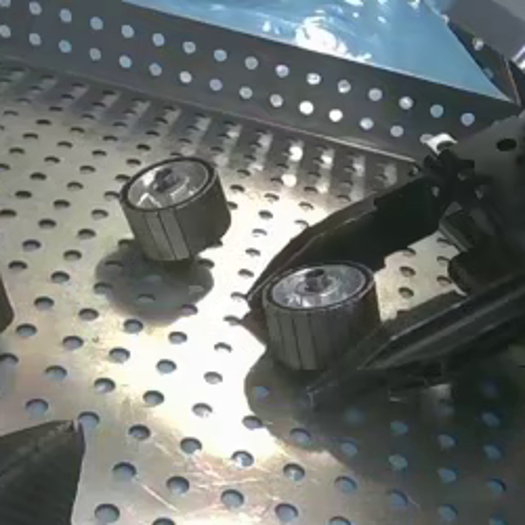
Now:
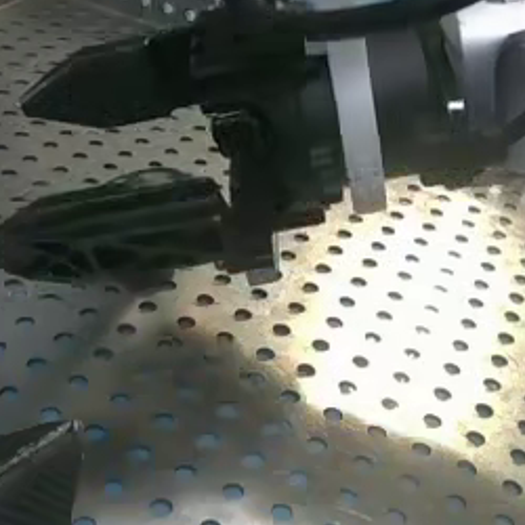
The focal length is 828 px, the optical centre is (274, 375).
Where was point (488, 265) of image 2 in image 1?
hidden
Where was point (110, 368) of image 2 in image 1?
out of view
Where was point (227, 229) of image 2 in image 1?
moved
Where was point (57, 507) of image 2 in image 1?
on the gripper
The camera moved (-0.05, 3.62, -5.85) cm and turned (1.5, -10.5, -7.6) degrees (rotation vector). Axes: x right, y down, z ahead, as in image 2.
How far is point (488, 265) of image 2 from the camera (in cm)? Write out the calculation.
Match in image 1: hidden, so can't triangulate
Depth: about 35.6 cm
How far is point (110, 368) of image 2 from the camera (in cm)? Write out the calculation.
Match in image 1: out of view, so can't triangulate
Depth: about 27.1 cm
